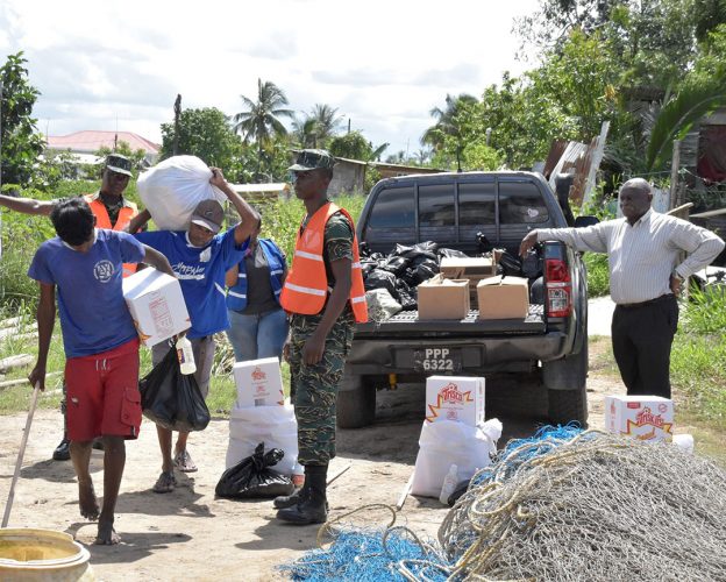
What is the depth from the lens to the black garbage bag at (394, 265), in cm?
791.0
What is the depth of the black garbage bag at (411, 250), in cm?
809.4
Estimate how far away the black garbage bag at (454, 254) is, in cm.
805.5
